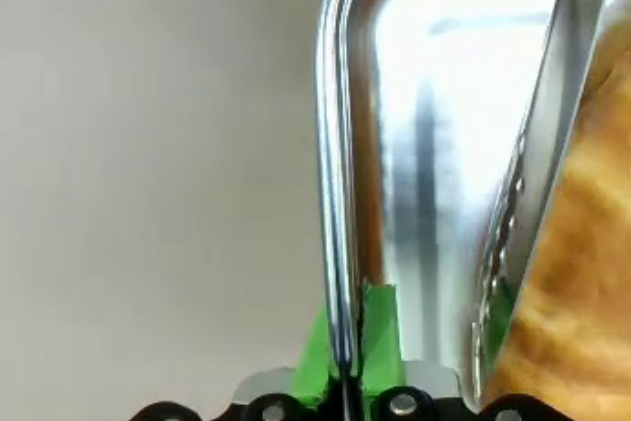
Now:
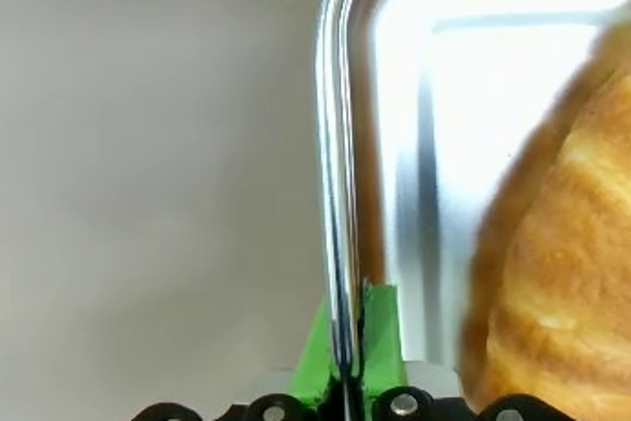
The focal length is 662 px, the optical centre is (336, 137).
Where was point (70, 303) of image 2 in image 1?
[87, 174]
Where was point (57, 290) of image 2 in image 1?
[80, 167]
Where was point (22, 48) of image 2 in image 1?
[67, 33]
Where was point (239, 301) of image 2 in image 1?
[180, 170]
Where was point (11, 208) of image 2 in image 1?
[57, 120]
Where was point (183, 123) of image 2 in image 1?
[152, 72]
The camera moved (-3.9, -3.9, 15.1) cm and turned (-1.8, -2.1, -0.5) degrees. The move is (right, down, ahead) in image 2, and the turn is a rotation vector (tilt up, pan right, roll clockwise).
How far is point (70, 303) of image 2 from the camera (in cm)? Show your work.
Same point in image 1: (87, 174)
Lens distortion: too large to triangulate
Depth by eye ≈ 17.1 cm
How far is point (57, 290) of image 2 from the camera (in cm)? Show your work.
Same point in image 1: (80, 167)
Lens distortion: too large to triangulate
Depth by eye ≈ 17.0 cm
